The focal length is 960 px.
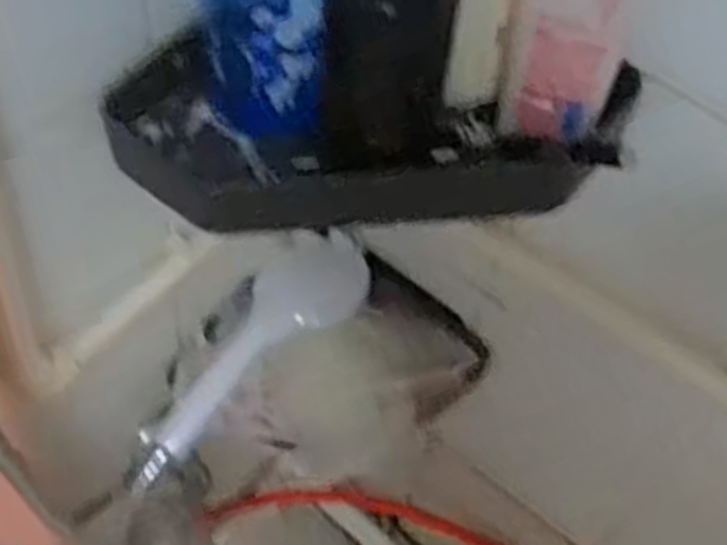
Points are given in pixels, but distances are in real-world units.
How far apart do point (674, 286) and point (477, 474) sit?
466 millimetres

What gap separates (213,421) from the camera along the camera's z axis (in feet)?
2.74

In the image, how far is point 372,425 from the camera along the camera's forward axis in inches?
33.68

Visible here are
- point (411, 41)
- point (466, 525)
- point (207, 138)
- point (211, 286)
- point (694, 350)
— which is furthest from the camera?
point (466, 525)

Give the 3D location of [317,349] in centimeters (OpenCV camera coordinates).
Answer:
(-4.1, 6.4, 84.5)

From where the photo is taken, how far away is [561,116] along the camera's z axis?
0.55 meters

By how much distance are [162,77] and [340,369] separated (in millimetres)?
349

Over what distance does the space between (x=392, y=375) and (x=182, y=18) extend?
0.42 m

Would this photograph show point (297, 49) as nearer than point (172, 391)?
Yes

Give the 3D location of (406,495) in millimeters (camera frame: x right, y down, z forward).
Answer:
(50, 263, 1202)

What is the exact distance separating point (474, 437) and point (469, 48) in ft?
1.99

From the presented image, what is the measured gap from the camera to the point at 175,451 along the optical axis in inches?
32.70

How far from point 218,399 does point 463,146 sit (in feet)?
1.16

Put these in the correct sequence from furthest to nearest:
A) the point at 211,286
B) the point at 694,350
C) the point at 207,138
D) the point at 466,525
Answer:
1. the point at 466,525
2. the point at 211,286
3. the point at 694,350
4. the point at 207,138

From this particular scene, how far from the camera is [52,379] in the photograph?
2.088 ft

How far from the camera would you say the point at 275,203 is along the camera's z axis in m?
0.59

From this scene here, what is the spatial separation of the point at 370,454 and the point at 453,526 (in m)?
0.38

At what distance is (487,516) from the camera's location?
113.6 centimetres

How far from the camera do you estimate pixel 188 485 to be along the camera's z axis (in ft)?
2.96

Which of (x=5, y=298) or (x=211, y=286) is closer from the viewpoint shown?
(x=5, y=298)

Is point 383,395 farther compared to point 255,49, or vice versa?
point 383,395

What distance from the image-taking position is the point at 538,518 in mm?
1096

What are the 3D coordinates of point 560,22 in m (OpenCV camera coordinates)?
(0.102, -0.131, 0.495)
